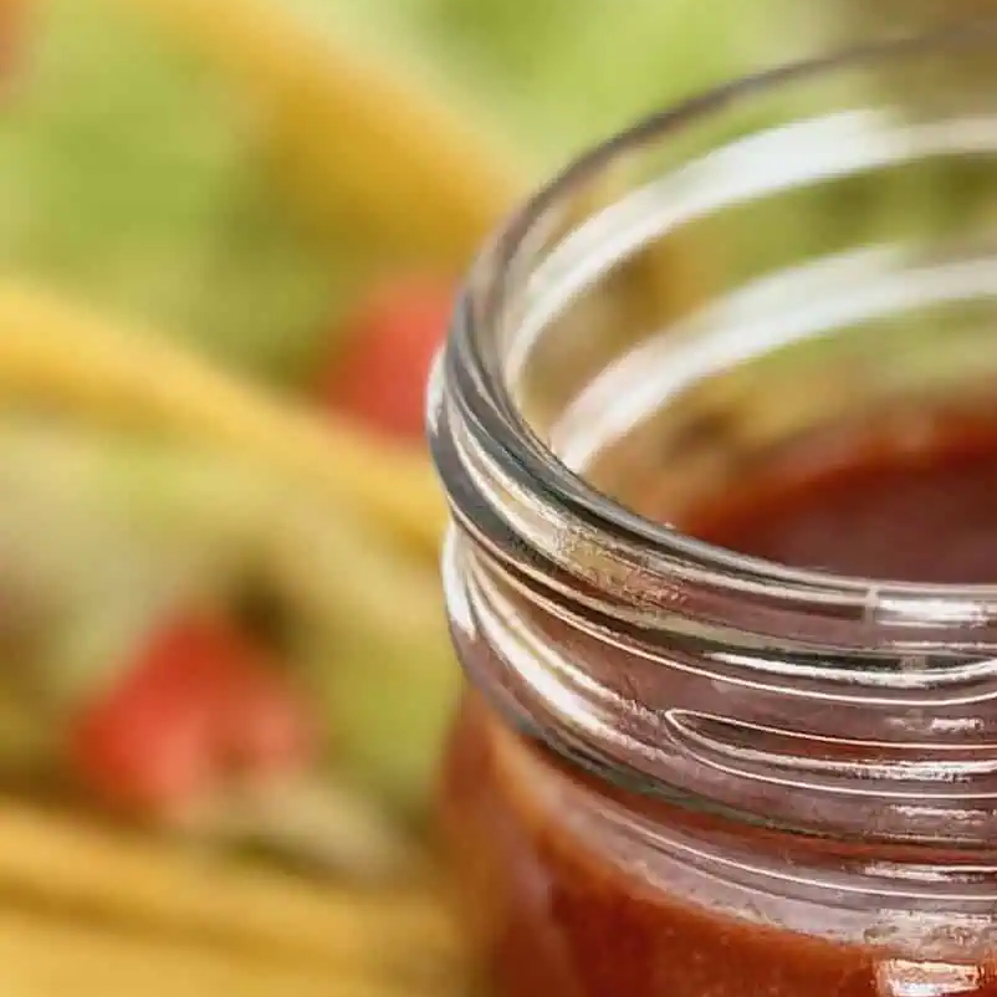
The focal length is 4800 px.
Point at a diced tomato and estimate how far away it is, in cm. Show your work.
Location: (190, 720)
Opposite edges: (68, 758), (297, 686)
Apparent span = sqrt((297 - 68)^2 + (758 - 686)^2) = 240 px
True span: about 1.8 cm
Depth = focal length * true span / apparent span = 4800 * 1.8 / 240 = 36.0 cm
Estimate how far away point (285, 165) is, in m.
0.402
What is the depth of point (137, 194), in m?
0.418
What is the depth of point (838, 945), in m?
0.270
